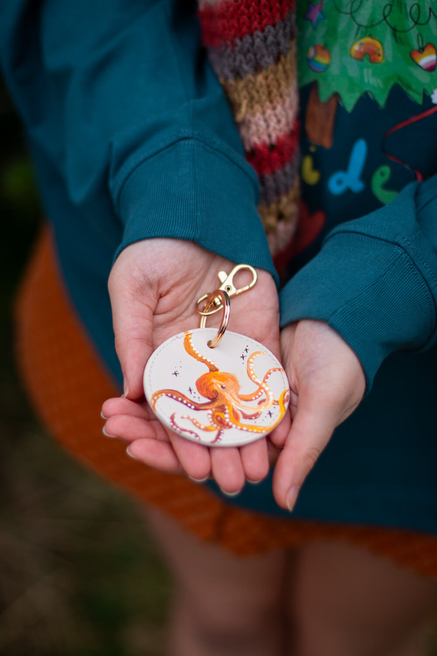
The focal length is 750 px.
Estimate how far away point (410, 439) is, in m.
0.448
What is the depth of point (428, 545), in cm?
48.2
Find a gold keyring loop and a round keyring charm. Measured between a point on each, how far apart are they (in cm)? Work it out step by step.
Gold keyring loop: pixel (223, 317), depth: about 39.3 cm
Round keyring charm: pixel (217, 387), depth: about 40.0 cm
Difference in the image plane: about 3.7 cm
Depth difference = 40.0 - 39.3 = 0.7 cm
Total distance = sqrt(difference in the image plane^2 + depth difference^2) = sqrt(3.7^2 + 0.7^2) = 3.8 cm
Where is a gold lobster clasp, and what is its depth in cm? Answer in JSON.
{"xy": [227, 288], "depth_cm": 40.5}
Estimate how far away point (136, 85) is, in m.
0.419
